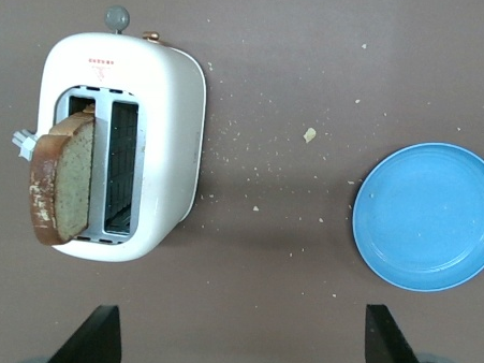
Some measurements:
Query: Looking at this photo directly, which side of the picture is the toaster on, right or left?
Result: left
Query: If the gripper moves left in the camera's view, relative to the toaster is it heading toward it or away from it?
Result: toward it
